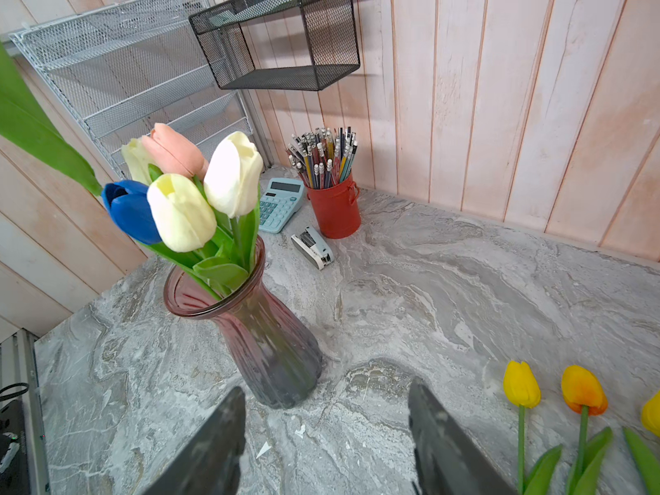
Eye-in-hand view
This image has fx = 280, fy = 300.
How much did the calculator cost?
I can't tell the calculator's price from the photo.

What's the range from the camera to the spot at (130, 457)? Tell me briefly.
Roughly 14.9 in from the viewpoint.

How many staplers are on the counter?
There is one stapler.

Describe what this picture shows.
A gripper reaches over a gray marbled surface holding a glass vase of tulips, a red container of pencils, a calculator, a stapler and some loose tulips, with a pale pink wood-paneled wall and mesh shelves behind.

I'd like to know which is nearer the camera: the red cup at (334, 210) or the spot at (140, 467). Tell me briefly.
The spot at (140, 467), I think.

